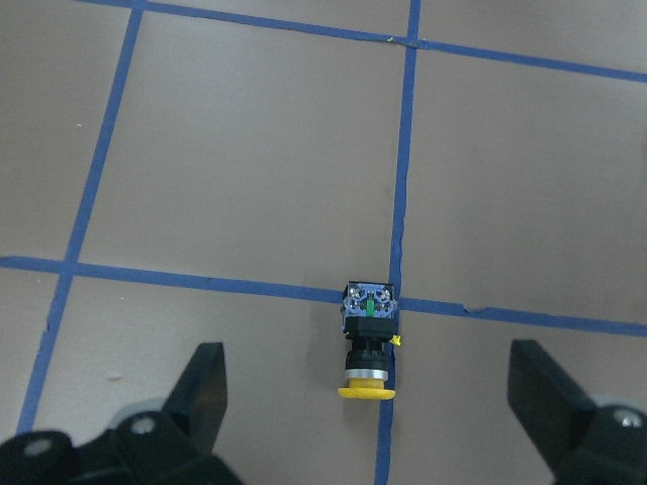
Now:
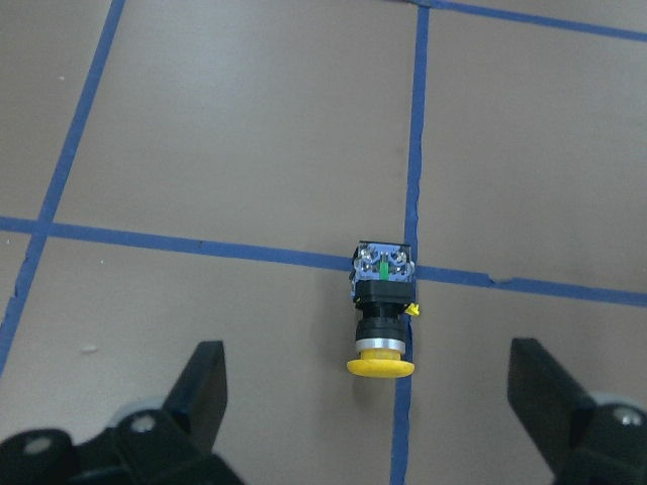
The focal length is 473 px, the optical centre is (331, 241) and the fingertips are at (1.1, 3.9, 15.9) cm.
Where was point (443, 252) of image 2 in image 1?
[423, 284]
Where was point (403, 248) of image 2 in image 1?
[387, 286]
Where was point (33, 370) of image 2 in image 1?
[67, 396]
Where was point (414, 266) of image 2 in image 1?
[397, 302]
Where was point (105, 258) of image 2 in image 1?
[125, 294]
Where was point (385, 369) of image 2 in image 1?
[370, 395]
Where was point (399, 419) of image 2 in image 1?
[383, 435]
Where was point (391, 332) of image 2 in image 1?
[376, 363]
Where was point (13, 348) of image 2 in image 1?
[48, 376]
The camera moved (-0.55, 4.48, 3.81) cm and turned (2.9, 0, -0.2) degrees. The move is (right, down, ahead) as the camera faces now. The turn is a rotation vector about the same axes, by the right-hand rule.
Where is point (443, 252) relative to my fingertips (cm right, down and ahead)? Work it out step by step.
In image 1: (423, 284)
Lens distortion: small
Corrected for the turn = (423, 284) rotated by (-2.9, 0, 0.2) degrees = (423, 309)
Disparity in y = 309 - 252 = 57 px
Pixels from centre = 309 - 241 = 68 px
Depth = (focal length × move down - pixels from centre × move ahead) / disparity = (473 × 4.48 - 68 × 3.81) / 57 = (2119.04 - 259.08) / 57 = 1859.96 / 57 = 32.6 cm
Right of the camera = (x - centre x) × depth / focal length = (443 - 331) × 32.6 / 473 = 7.7 cm
Down from the camera = (y - centre y) × depth / focal length = (252 - 241) × 32.6 / 473 = 0.8 cm
From the fingertips = (right, down, depth) - fingertips = (7.7, 0.8, 32.6) - (1.1, 3.9, 15.9) = (6.6, -3.1, 16.7) cm
Would closing now pinch that exact spot? no
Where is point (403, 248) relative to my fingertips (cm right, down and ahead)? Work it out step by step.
In image 1: (387, 286)
Lens distortion: small
Corrected for the turn = (387, 286) rotated by (-2.9, 0, 0.2) degrees = (387, 310)
Disparity in y = 310 - 248 = 62 px
Pixels from centre = 310 - 241 = 69 px
Depth = (focal length × move down - pixels from centre × move ahead) / disparity = (473 × 4.48 - 69 × 3.81) / 62 = (2119.04 - 262.89) / 62 = 1856.15 / 62 = 29.9 cm
Right of the camera = (x - centre x) × depth / focal length = (403 - 331) × 29.9 / 473 = 4.6 cm
Down from the camera = (y - centre y) × depth / focal length = (248 - 241) × 29.9 / 473 = 0.4 cm
From the fingertips = (right, down, depth) - fingertips = (4.6, 0.4, 29.9) - (1.1, 3.9, 15.9) = (3.5, -3.5, 14.0) cm
Would closing now pinch that exact spot? no
